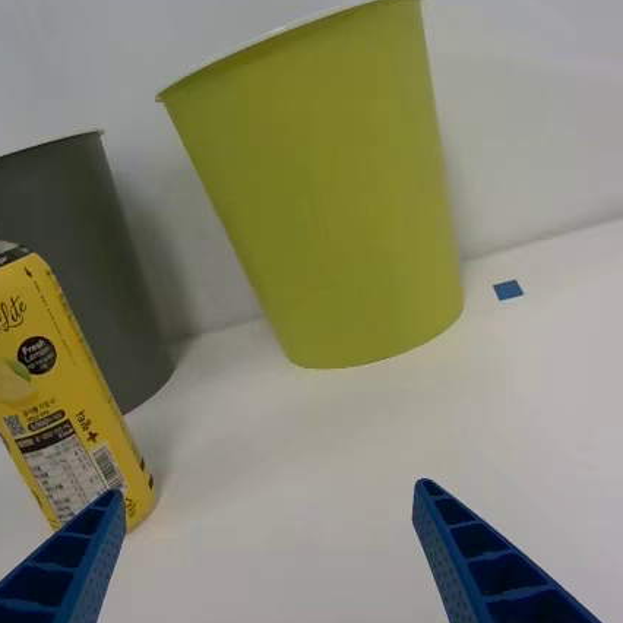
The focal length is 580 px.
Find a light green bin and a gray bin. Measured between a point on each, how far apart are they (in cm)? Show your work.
Light green bin: at (329, 168), depth ≈ 37.8 cm
Gray bin: at (68, 205), depth ≈ 44.8 cm
Gap in the image plane ≈ 19.8 cm
Depth gap = 44.8 - 37.8 = 7.0 cm
Straight-line distance = √(gap in the image plane² + depth gap²) = √(19.8² + 7.0²) = 21.0 cm
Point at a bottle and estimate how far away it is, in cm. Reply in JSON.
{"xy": [8, 322], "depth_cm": 28.0}
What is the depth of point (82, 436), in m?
0.31
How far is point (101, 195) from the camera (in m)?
0.48
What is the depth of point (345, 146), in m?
0.37
